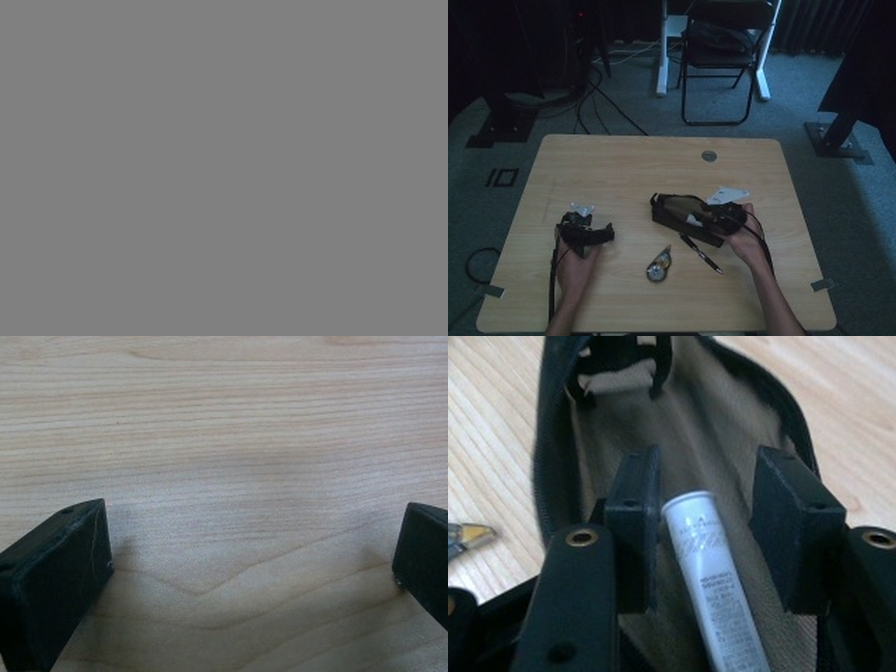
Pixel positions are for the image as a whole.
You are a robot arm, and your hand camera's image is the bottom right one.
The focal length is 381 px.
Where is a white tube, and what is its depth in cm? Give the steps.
Location: (707, 582)
Endpoints: (691, 594), (739, 578)
Apparent size = sqrt((739 - 691)**2 + (594 - 578)**2) = 51 px
Physical size ~ 2.0 cm
Distance = focal length * physical size / apparent size = 381 * 2.0 / 51 = 14.9 cm
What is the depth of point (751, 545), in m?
0.183
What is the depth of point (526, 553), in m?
0.175
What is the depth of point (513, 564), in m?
0.172
